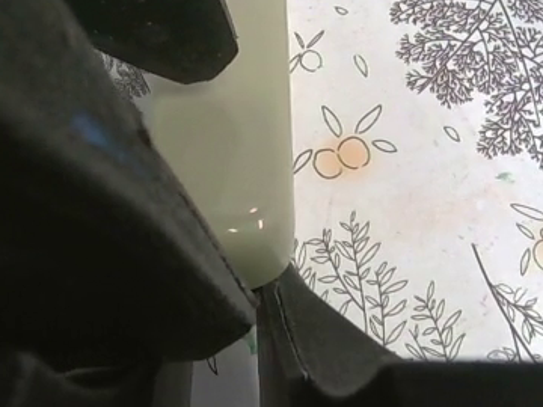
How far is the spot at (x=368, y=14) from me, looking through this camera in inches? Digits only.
7.1
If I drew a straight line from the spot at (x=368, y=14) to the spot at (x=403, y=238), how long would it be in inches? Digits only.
2.7
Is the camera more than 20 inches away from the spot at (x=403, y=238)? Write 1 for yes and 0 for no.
0
